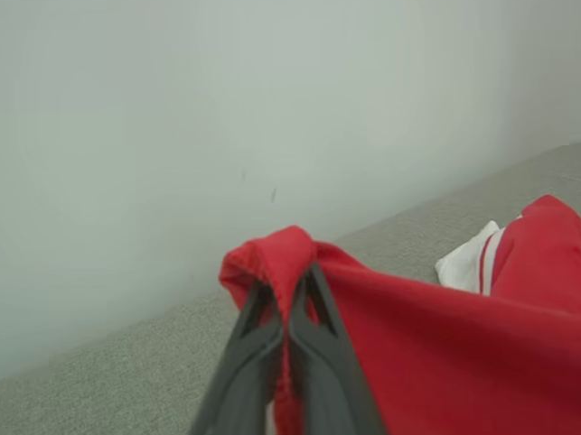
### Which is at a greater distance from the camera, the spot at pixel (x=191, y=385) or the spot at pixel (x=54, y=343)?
the spot at pixel (x=54, y=343)

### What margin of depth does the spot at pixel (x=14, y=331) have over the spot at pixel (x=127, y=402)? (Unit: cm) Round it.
approximately 15 cm

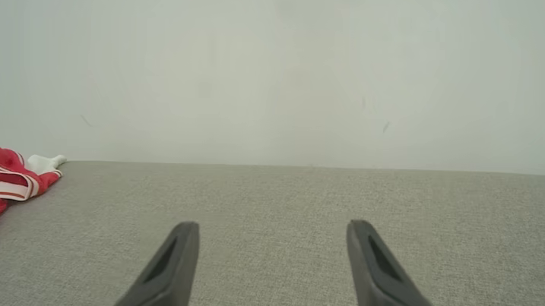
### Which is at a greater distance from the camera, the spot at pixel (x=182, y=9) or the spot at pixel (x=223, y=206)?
the spot at pixel (x=182, y=9)

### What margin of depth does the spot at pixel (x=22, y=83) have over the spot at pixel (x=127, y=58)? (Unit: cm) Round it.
approximately 10 cm

